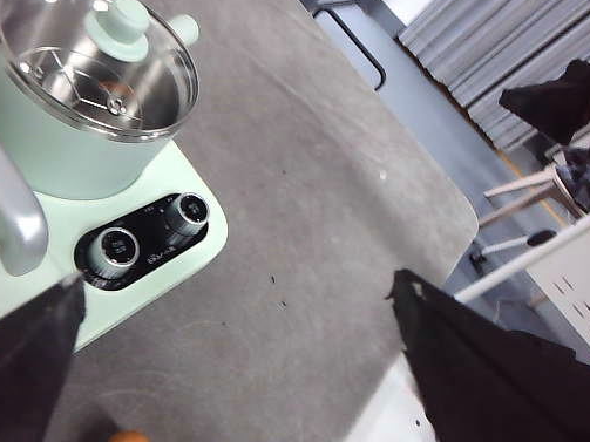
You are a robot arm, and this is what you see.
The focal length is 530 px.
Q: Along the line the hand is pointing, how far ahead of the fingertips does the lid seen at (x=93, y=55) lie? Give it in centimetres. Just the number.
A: 28.2
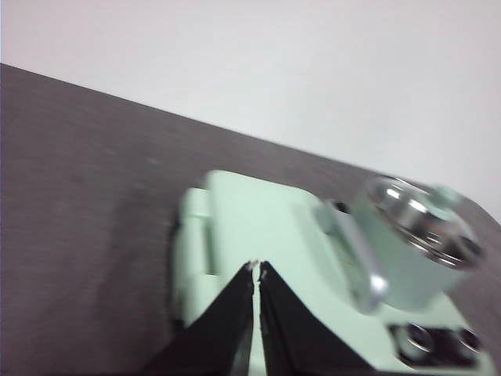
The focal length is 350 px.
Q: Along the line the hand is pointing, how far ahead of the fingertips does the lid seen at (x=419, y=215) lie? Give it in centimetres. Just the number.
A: 27.9
